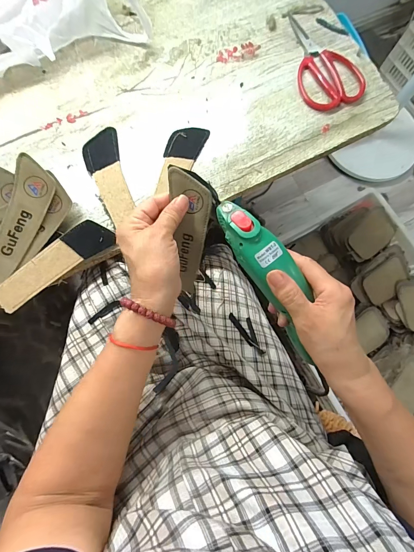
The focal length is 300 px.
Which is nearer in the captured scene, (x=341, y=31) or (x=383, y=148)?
(x=341, y=31)

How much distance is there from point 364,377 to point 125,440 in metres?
0.232

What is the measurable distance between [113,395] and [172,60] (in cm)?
49.5

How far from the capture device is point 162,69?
0.465 meters

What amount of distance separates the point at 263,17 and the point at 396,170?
77.3 centimetres

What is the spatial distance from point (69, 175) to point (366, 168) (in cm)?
99.3

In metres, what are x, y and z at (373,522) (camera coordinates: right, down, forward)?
(0.106, 0.157, 0.188)

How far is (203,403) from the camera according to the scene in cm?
34.4

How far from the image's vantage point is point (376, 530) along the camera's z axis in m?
0.184

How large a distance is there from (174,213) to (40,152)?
10.36 inches

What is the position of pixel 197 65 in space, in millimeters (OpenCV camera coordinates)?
(-15, -333, 467)

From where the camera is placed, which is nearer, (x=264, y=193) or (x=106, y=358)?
(x=106, y=358)

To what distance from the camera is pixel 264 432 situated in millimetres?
263

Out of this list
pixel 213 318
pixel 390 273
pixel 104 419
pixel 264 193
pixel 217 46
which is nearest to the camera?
pixel 104 419

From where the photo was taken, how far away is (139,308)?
265mm

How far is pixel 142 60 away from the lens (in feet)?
1.531

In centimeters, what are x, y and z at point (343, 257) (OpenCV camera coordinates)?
(37.0, -5.1, 80.2)

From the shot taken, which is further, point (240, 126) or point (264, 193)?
point (264, 193)

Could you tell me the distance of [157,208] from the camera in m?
0.302

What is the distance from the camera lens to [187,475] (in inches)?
9.06

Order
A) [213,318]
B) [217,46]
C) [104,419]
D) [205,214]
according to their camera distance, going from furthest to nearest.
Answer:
1. [217,46]
2. [213,318]
3. [205,214]
4. [104,419]

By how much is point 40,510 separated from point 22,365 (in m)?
0.626

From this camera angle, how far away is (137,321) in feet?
0.875
